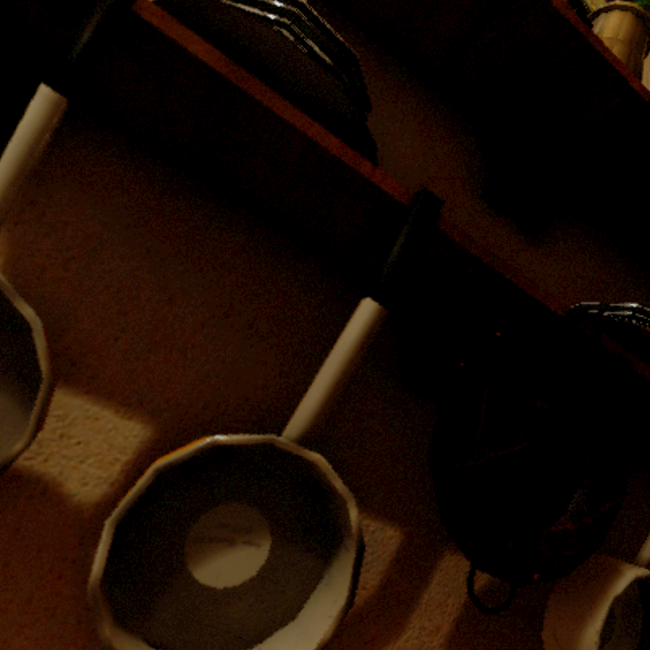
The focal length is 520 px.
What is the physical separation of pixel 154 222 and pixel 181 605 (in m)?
0.51

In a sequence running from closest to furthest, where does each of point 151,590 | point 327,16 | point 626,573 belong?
1. point 151,590
2. point 626,573
3. point 327,16

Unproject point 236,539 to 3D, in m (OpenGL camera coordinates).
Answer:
(-0.10, -0.26, -0.62)

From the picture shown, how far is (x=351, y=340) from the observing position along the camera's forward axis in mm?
577

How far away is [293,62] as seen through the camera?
22.4 inches

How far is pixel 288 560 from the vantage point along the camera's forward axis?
2.10 feet

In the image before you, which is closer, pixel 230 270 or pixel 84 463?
pixel 84 463

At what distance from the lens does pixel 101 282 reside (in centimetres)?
76

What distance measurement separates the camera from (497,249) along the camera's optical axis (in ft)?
3.23

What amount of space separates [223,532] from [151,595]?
0.32ft

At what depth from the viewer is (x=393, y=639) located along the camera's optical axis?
2.72 ft

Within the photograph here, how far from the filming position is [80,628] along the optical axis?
27.7 inches

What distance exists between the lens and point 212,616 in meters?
0.61

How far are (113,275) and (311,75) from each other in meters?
0.39

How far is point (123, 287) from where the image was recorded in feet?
2.52

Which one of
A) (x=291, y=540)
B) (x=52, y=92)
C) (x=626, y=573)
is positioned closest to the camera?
(x=52, y=92)

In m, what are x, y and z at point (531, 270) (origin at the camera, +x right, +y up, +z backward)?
(0.42, 0.11, -1.01)

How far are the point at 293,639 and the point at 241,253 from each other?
537mm

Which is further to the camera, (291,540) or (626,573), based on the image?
(626,573)

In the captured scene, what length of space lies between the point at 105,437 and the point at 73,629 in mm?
248

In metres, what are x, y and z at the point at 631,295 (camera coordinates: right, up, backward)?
(0.70, 0.07, -1.09)

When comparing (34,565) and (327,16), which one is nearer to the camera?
(34,565)

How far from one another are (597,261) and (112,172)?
36.7 inches
